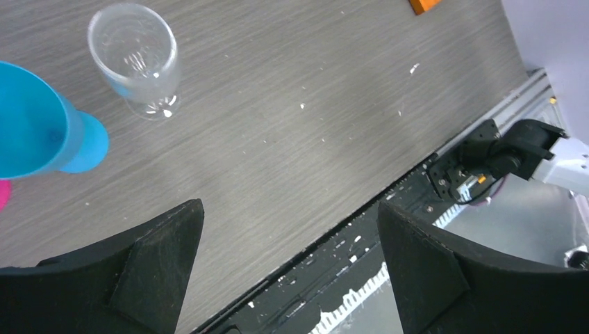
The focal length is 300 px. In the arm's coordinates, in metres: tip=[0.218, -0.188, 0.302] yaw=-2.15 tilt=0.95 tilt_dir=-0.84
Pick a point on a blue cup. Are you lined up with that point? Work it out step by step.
Blue cup: at (54, 138)
Going straight down, the gripper lands at: (219, 187)
Error right in the picture ≈ -0.174 m
Error up in the picture ≈ 0.052 m
Picture right, in the arm's axes = (cos(yaw), sin(yaw)) = (cos(-2.15), sin(-2.15)) = (-0.547, -0.837)
Picture up, in the arm's axes = (-sin(yaw), cos(yaw)) = (0.837, -0.547)
Move = error right · picture right + error up · picture up = -0.174 · (-0.547, -0.837) + 0.052 · (0.837, -0.547) = (0.139, 0.117) m
Target = tip + move = (0.218, -0.188) + (0.139, 0.117) = (0.357, -0.071) m
Length of the move = √(0.139² + 0.117²) = 0.182 m
Lined up (within 0.02 m)? 0.182 ≥ 0.02, so no
